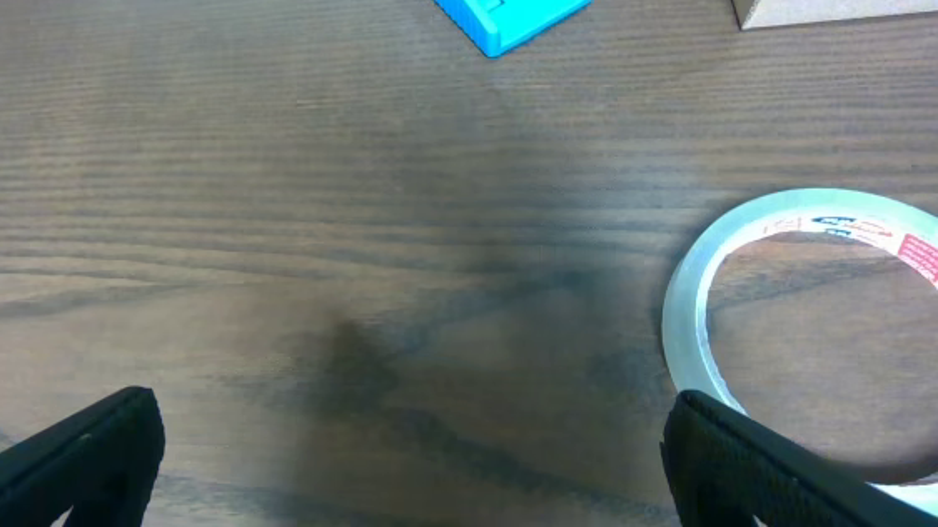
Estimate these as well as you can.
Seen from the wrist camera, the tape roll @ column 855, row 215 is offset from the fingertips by 13.7 centimeters right.
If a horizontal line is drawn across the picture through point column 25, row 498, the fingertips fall above it.
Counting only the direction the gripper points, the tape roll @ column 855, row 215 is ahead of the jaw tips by 7.7 centimeters.
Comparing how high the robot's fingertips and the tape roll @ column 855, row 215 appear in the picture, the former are lower.
